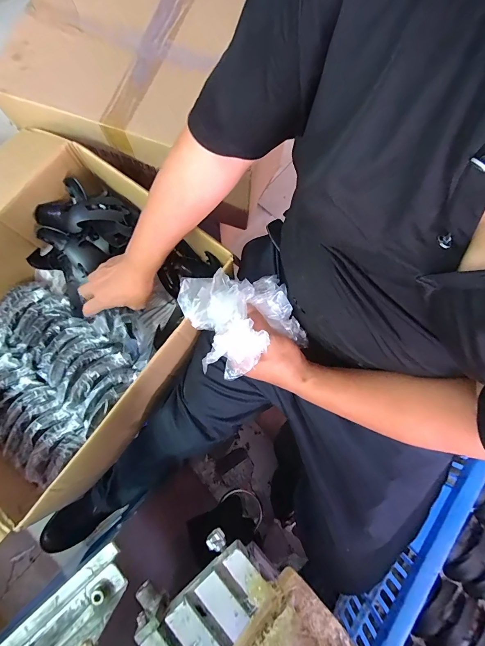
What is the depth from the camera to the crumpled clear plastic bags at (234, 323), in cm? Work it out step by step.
Opposite edges: (197, 278), (235, 380)
Physical size across the view: about 15.2 cm
Apparent size = sqrt((235 - 197)^2 + (380 - 278)^2) = 109 px
Focal length: about 320 px
Distance from the camera = focal length * physical size / apparent size = 320 * 15.2 / 109 = 44.6 cm
